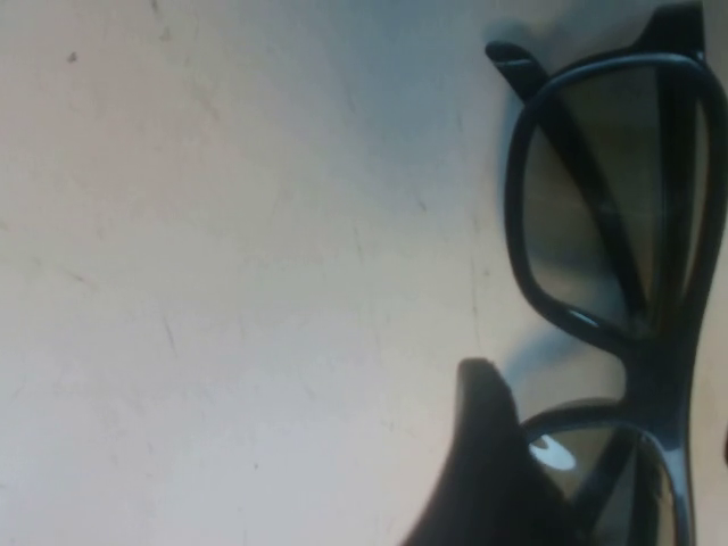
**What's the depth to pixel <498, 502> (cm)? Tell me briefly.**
7.0 centimetres, roughly.

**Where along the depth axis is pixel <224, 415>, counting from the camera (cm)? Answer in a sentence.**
The depth is 17.8 centimetres.

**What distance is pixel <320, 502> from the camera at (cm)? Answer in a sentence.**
It's about 18.4 centimetres away.

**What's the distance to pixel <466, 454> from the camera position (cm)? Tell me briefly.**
Looks like 8.4 centimetres.

